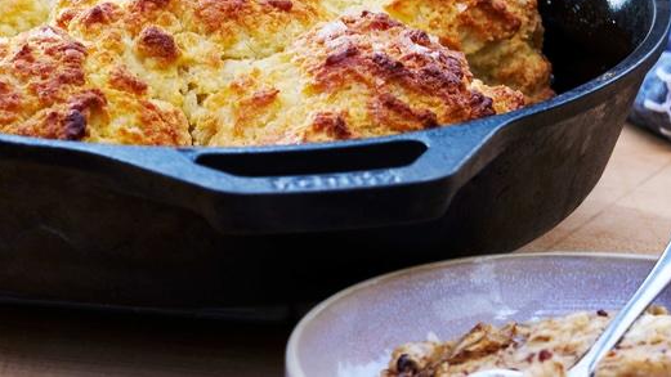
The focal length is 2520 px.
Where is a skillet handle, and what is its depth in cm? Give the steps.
Position in the image: (318, 179)
Edge pixels: (106, 156), (496, 156)
Span in the image = 496 − 106 = 390 px
Actual span ≈ 11.0 cm
Distance from the camera = focal length × actual span / span in the image = 2520 × 11.0 / 390 = 71.1 cm
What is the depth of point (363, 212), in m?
0.71
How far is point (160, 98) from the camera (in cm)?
82.6
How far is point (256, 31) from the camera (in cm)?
85.7
